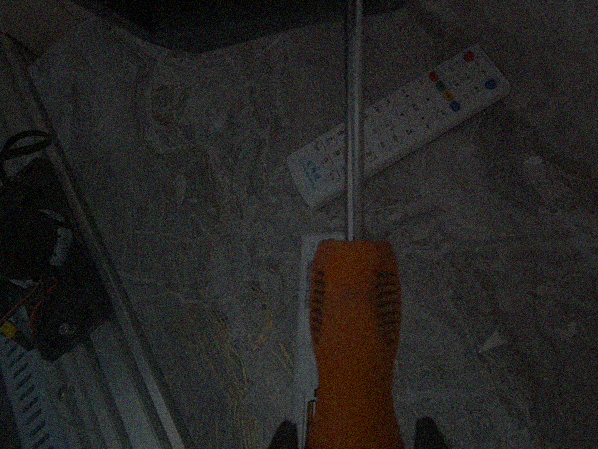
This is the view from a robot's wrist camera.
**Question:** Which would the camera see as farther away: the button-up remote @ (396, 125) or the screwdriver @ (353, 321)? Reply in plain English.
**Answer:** Probably the button-up remote.

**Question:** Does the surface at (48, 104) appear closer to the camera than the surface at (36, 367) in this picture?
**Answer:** No

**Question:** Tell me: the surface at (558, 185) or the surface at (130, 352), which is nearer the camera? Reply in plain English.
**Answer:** The surface at (558, 185) sits closer.

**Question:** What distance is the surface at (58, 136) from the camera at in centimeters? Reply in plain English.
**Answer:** Depth: 44.0 centimetres.

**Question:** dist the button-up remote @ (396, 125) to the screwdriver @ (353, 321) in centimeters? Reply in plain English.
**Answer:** approx 22.8 centimetres

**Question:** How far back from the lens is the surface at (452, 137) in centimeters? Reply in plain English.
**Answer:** The camera is 27.8 centimetres from the surface at (452, 137).

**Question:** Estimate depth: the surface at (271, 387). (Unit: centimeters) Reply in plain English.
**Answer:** I'd estimate 27.2 centimetres.

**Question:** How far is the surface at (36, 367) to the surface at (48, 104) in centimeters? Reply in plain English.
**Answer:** approx 27.8 centimetres

